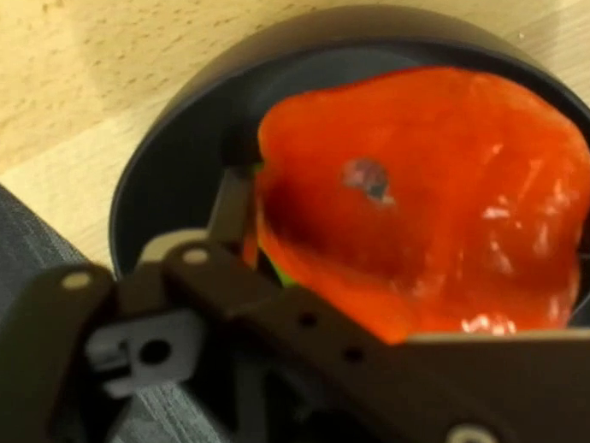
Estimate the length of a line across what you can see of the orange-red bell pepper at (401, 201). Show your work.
Real size ≈ 7.5 cm
Edge pixels: (254, 185), (583, 223)
Apparent size = √((583 - 254)² + (223 - 185)²) = 331 px
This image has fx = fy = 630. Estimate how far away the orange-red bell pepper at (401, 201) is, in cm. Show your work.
Distance = focal length · real size / apparent size = 630 · 7.5 / 331 = 14.3 cm
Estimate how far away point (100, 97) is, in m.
0.240
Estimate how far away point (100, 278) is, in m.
0.108
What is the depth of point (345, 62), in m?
0.224
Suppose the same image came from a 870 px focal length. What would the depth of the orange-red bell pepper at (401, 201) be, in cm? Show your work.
Distance = focal length · real size / apparent size = 870 · 7.5 / 331 = 19.7 cm
